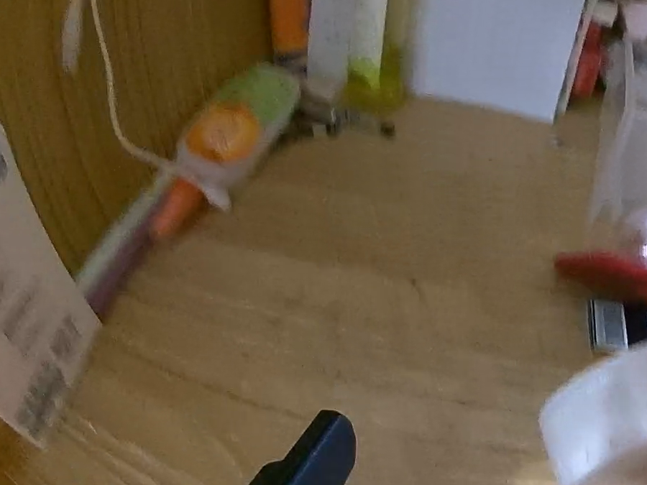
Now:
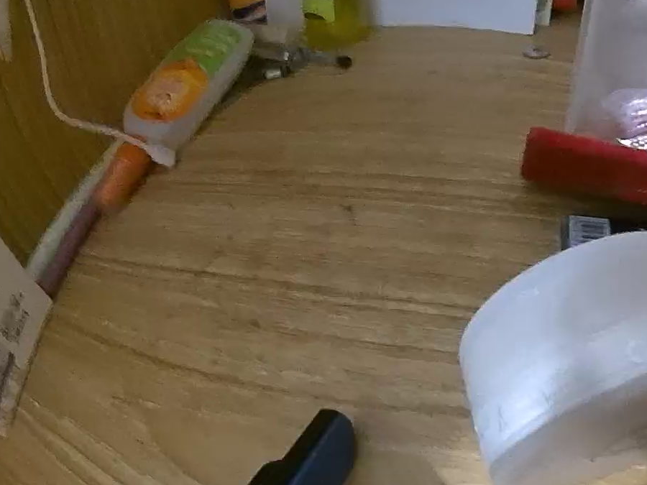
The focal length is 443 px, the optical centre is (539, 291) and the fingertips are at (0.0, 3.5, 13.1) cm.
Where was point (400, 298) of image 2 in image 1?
[464, 362]
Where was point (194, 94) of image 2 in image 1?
[248, 140]
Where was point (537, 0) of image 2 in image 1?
[560, 91]
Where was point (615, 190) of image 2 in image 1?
[636, 289]
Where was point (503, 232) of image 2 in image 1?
[541, 311]
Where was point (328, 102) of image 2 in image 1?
[373, 167]
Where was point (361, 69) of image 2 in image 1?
[403, 138]
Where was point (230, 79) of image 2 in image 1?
[279, 130]
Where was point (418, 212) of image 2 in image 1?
[470, 288]
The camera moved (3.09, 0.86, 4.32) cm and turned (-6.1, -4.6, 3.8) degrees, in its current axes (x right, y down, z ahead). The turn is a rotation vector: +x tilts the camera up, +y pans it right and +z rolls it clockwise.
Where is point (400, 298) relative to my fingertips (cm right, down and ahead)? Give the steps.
Same point in image 1: (464, 362)
Lens distortion: small
Corrected for the turn = (464, 362) rotated by (6.1, 4.6, -3.8) degrees = (504, 317)
Disparity in x = 504 - 400 = 104 px
Pixels from centre = 504 - 539 = -35 px
Depth = (focal length * move right - pixels from centre * move ahead) / disparity = (443 * 3.09 - (-35) * 4.32) / 104 = (1368.87 - (-151.2)) / 104 = 1520.07 / 104 = 14.6 cm
Right of the camera = (x - centre x) * depth / focal length = (400 - 539) * 14.6 / 443 = -4.6 cm
Down from the camera = (y - centre y) * depth / focal length = (298 - 291) * 14.6 / 443 = 0.2 cm
Offset = (right, down, depth) - fingertips = (-4.6, 0.2, 14.6) - (0.0, 3.5, 13.1) = (-4.6, -3.3, 1.5) cm
Between the fingers? no
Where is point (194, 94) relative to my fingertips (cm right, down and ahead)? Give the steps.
Same point in image 1: (248, 140)
Lens distortion: too large to triangulate
Depth: about 17.6 cm
Right of the camera: about -19.6 cm
Down from the camera: about -11.2 cm
Offset = (right, down, depth) - fingertips = (-19.6, -11.2, 17.6) - (0.0, 3.5, 13.1) = (-19.6, -14.7, 4.5) cm
Between the fingers? no
